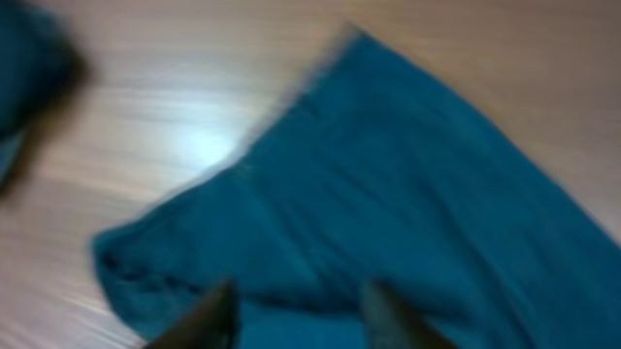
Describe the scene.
A blurry view looks down on a large piece of dark teal-blue fabric spread over a brown, wood-like surface. Another dark bluish item is partly visible at the upper left, and light reflects off the surface near the cloth. Two dark, blurry gripper tips show at the bottom edge.
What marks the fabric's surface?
It is mostly plain, with a few soft creases and folds.
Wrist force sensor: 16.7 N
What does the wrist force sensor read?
The wrist force sensor reads 16.7 N.
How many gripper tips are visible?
Two.
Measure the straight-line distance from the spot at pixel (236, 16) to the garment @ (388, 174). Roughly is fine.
Around 27 centimeters.
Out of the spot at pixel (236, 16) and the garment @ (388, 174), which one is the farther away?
The spot at pixel (236, 16) is the more distant one.
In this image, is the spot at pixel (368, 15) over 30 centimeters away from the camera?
yes
